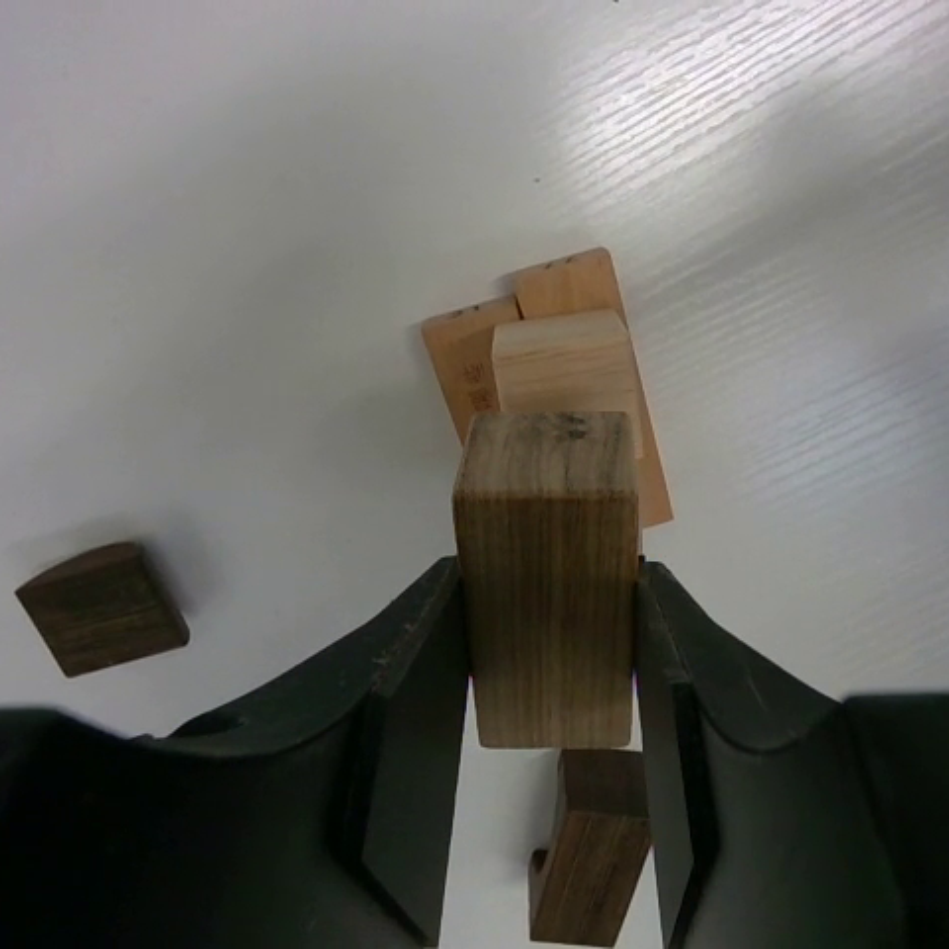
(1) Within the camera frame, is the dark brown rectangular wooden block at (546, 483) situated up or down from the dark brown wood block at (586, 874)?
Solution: up
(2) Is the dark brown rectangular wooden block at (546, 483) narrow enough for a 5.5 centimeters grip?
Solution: Yes.
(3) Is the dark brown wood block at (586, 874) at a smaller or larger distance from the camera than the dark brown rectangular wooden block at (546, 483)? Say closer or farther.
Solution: farther
